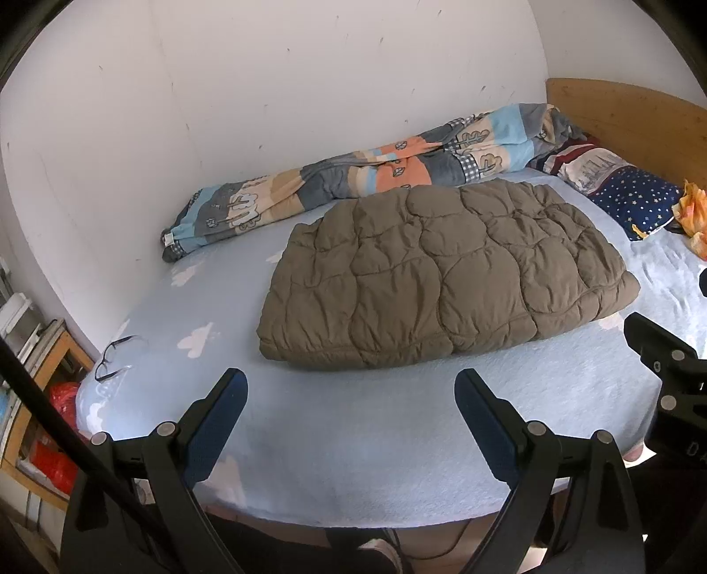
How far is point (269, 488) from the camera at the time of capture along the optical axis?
25.5 centimetres

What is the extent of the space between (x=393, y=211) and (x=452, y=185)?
509mm

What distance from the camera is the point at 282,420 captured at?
0.320m

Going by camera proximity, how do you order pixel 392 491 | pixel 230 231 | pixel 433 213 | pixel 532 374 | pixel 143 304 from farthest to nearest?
pixel 230 231 → pixel 143 304 → pixel 433 213 → pixel 532 374 → pixel 392 491

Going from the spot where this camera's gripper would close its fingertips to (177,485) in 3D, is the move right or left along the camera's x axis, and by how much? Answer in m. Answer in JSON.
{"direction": "left", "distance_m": 0.044}

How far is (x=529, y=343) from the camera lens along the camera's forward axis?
0.966 feet

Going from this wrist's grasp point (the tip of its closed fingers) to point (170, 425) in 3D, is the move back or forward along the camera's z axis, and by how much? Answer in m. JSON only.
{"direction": "back", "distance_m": 0.062}

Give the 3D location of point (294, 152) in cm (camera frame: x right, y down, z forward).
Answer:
(-28.5, -72.1, 121.8)

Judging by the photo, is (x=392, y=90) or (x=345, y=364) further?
(x=392, y=90)

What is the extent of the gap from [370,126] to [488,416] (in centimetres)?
135.6

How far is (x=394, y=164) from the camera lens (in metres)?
0.834

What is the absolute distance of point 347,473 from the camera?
0.252 meters

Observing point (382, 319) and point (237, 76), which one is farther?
point (237, 76)

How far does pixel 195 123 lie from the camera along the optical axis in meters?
1.085

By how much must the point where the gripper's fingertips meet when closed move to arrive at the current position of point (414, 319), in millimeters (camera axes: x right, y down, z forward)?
(68, -9, 156)

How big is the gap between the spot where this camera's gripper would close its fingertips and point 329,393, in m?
0.228

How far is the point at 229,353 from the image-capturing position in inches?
17.57

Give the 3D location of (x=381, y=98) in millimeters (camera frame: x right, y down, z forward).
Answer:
(143, -931, 1033)

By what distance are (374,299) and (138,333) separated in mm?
706

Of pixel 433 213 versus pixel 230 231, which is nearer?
pixel 433 213

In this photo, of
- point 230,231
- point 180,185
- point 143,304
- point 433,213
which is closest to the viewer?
point 433,213

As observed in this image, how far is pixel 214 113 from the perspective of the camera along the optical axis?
1061mm

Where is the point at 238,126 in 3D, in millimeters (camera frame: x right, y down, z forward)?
(-585, -876, 1120)

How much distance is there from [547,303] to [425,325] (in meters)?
0.147

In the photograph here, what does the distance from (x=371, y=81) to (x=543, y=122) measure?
2.571 ft

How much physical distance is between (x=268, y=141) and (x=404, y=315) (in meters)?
1.293

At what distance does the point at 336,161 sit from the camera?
2.832 ft
